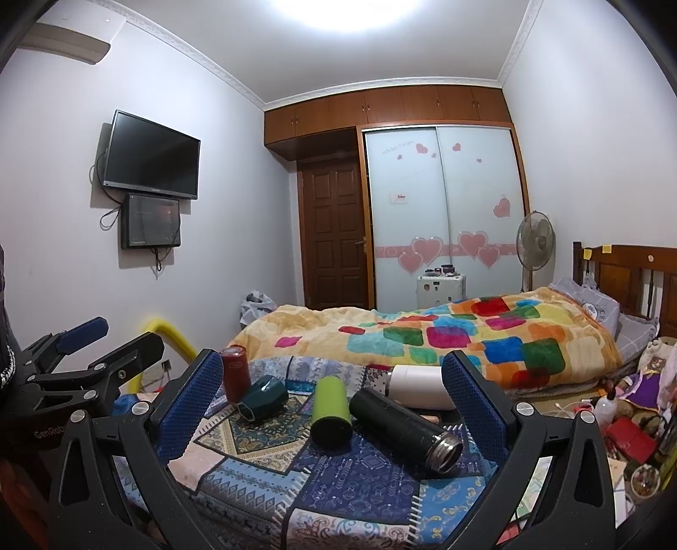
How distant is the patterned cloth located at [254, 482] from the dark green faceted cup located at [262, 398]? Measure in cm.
17.9
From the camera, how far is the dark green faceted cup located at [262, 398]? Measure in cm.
43.0
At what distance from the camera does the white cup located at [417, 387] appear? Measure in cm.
41.2
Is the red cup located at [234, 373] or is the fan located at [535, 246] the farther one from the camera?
fan
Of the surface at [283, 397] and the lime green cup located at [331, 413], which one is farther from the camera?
surface at [283, 397]
